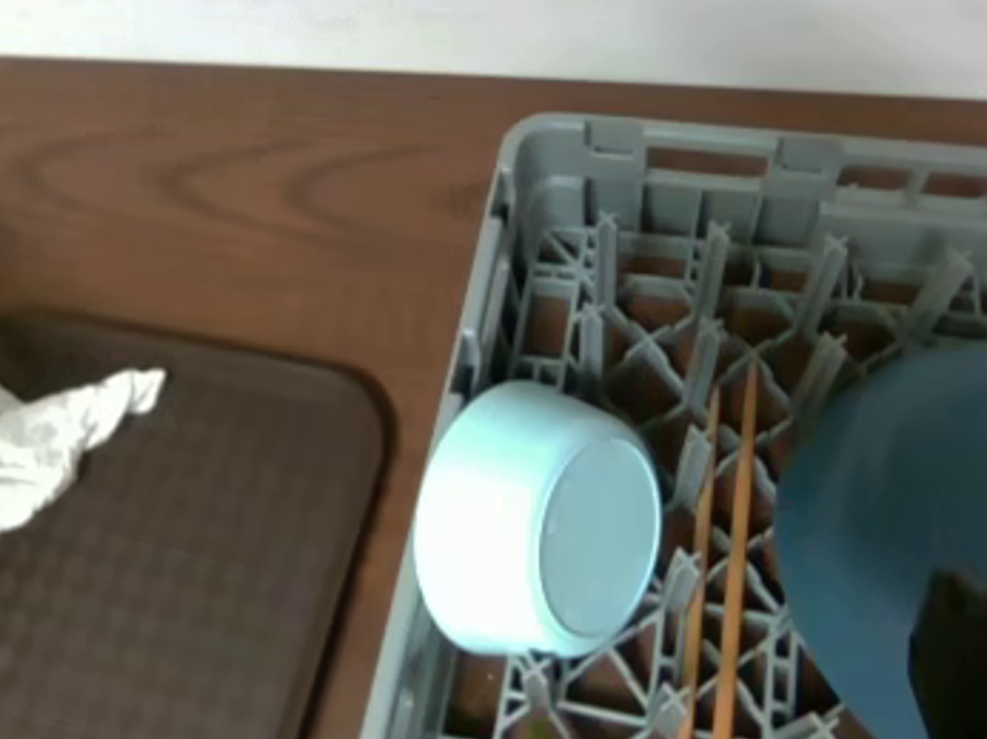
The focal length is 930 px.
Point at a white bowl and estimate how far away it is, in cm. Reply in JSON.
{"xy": [537, 520], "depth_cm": 35.2}
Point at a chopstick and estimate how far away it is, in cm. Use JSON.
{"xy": [708, 492], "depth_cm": 45.2}
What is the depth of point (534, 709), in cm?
42.0
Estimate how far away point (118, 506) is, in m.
0.51
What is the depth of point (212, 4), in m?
0.63
